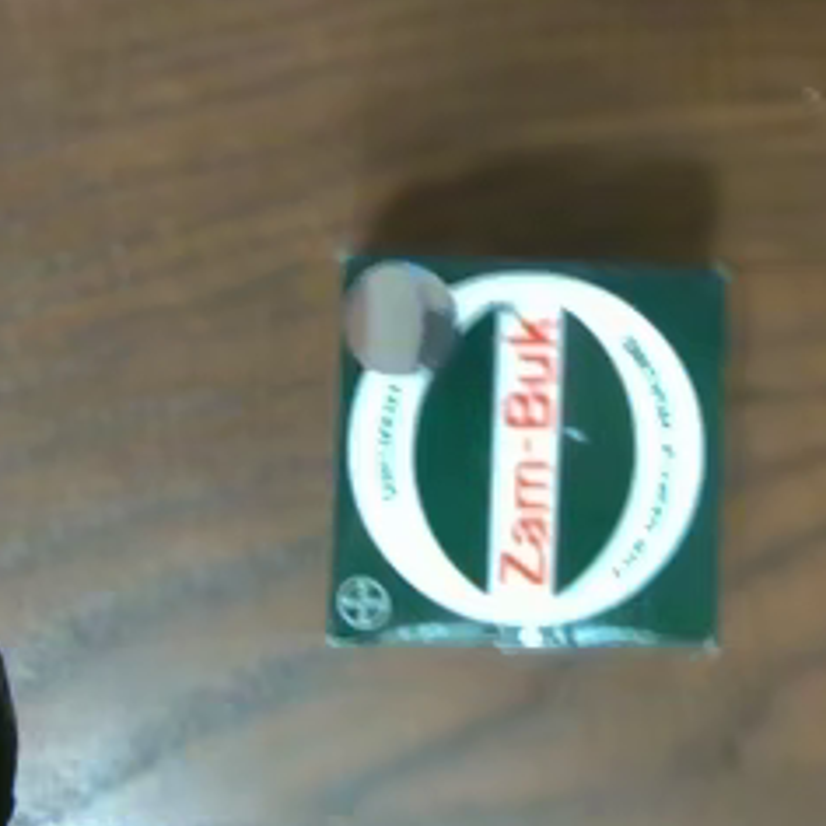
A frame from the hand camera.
how wide the dark green box is, in inches? Return JSON.
Answer: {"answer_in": 2.4}
What's the distance from my viewpoint to the dark green box, in inches? Return JSON.
Answer: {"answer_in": 7.1}
